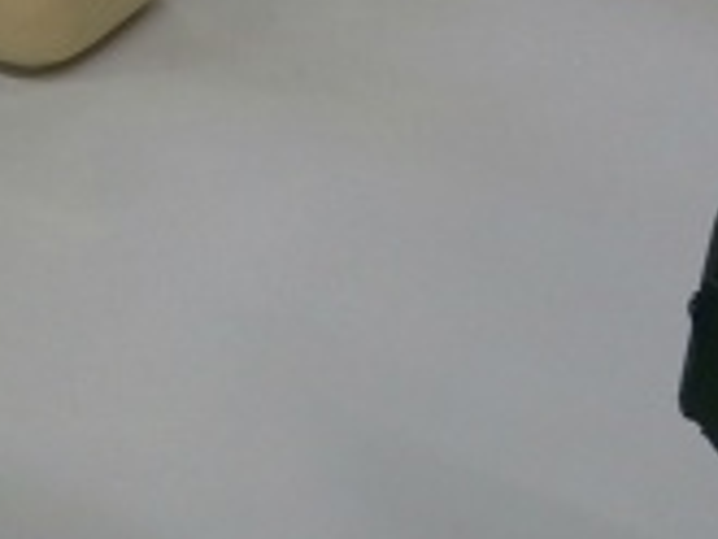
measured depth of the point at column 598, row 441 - 202mm
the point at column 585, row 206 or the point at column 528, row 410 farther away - the point at column 585, row 206
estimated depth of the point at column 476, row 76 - 310mm
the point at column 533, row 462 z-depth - 196mm
